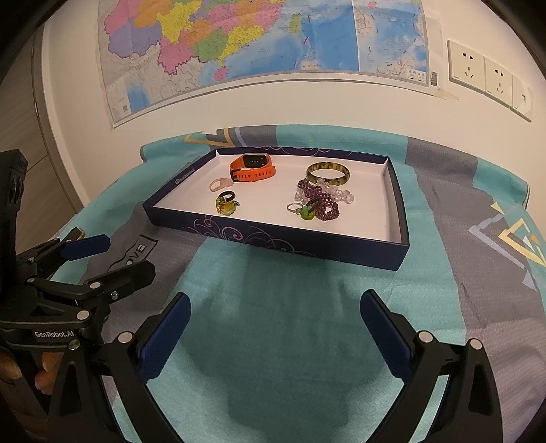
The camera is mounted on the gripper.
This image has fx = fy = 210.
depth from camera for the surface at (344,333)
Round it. 13 cm.
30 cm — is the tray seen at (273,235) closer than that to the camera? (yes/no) Yes.
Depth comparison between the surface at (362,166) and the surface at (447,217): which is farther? The surface at (362,166).
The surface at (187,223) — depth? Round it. 22 cm.
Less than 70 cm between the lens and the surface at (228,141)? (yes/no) Yes.
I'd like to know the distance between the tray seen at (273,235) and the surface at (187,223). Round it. 10 cm.
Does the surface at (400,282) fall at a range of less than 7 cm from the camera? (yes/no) No.
